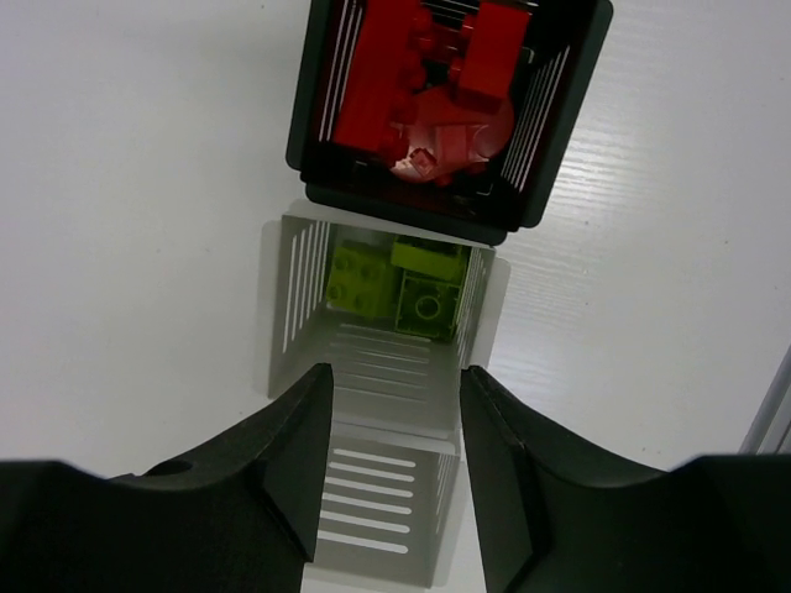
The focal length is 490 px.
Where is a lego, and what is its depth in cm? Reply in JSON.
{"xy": [363, 277], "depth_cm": 26.3}
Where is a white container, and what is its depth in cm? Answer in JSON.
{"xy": [393, 497], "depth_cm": 26.6}
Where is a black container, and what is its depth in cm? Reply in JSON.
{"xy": [399, 200], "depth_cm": 16.6}
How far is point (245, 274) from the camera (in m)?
0.284
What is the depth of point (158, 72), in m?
0.251
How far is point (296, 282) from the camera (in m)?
0.199
